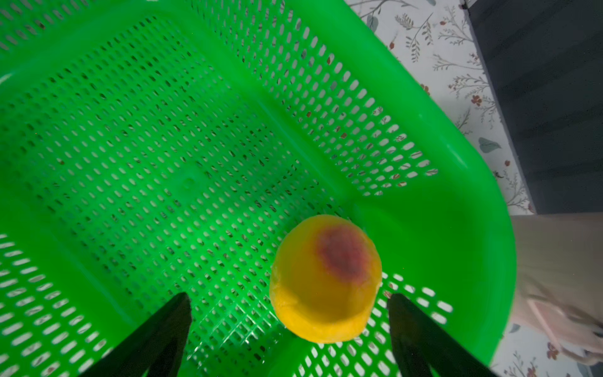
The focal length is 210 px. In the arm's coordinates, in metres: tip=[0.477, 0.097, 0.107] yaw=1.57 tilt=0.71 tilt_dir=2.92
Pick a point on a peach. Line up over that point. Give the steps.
Peach: at (326, 280)
Where the gripper would land: (285, 291)
Offset right in the picture ≈ 0.022 m
Offset up in the picture ≈ 0.007 m
Picture right, in the arm's axes = (cos(yaw), sin(yaw)) = (cos(1.57), sin(1.57)) = (0.001, 1.000)
Picture up, in the arm's axes = (-sin(yaw), cos(yaw)) = (-1.000, 0.001)
Move = offset right * picture right + offset up * picture up = 0.022 * (0.001, 1.000) + 0.007 * (-1.000, 0.001) = (-0.007, 0.022) m
Target = tip + move = (0.477, 0.097) + (-0.007, 0.022) = (0.470, 0.119) m
Length of the move = sqrt((-0.007)^2 + 0.022^2) = 0.023 m
Lined up already (within 0.02 m)? 0.023 >= 0.02, so no
